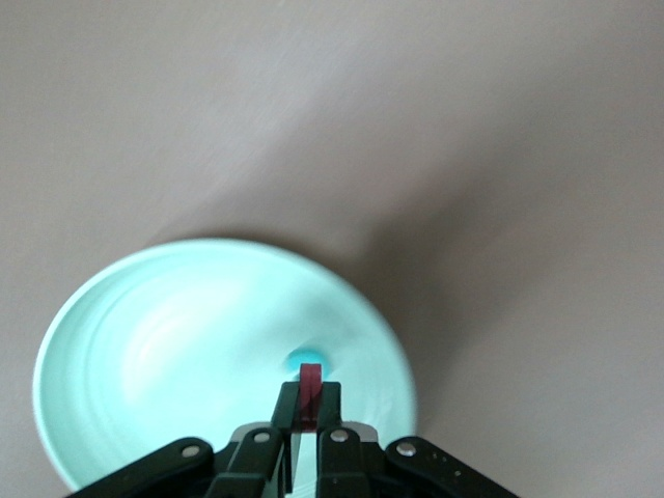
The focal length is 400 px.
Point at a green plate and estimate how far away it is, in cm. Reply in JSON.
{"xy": [178, 342], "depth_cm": 22.0}
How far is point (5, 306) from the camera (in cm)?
22.1
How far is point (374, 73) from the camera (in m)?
0.19
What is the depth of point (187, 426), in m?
0.23
